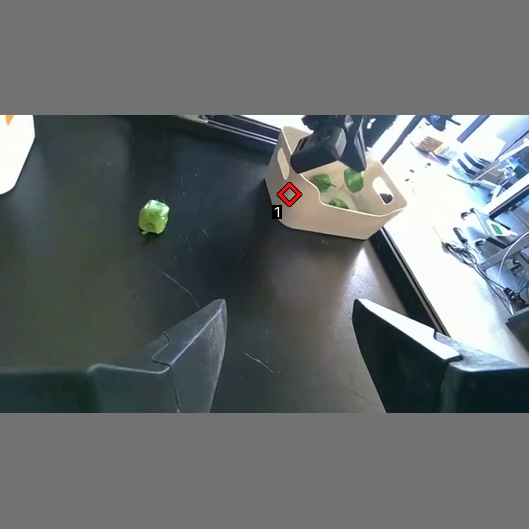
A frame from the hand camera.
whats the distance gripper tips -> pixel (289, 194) 25.9 cm
